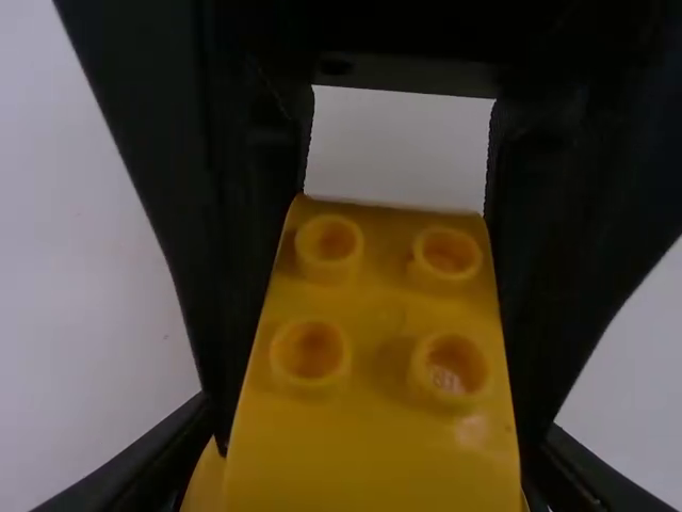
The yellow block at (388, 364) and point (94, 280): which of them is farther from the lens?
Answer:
point (94, 280)
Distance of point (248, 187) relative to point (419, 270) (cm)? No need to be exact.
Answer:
3cm
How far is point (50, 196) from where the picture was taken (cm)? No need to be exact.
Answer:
14cm
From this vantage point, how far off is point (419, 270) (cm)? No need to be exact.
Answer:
6cm
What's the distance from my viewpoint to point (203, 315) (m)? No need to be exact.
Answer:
0.06m
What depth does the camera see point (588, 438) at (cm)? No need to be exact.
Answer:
10cm
